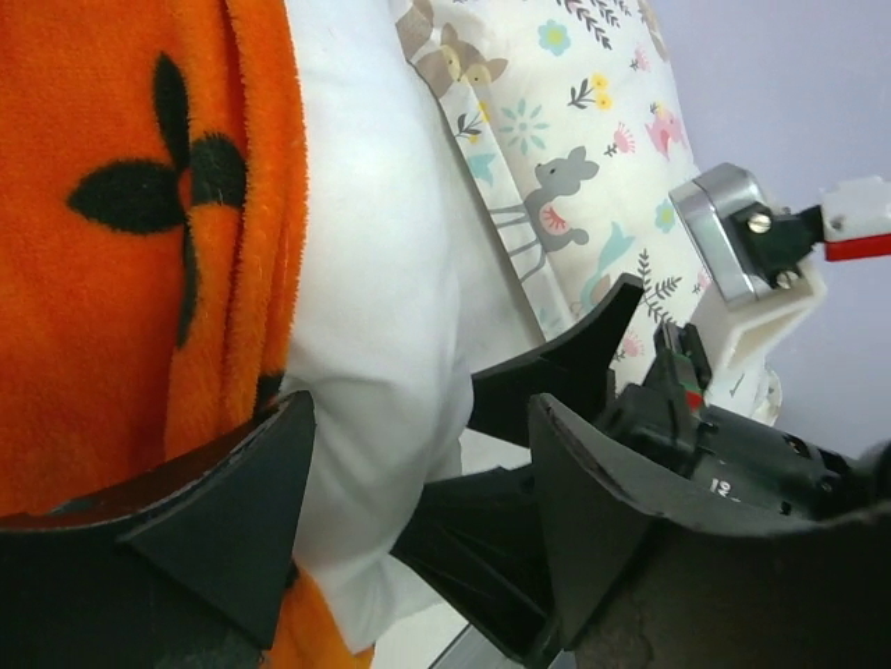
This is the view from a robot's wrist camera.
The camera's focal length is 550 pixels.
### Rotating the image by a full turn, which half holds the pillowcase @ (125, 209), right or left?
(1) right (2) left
2

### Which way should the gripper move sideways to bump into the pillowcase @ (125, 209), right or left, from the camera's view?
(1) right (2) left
2

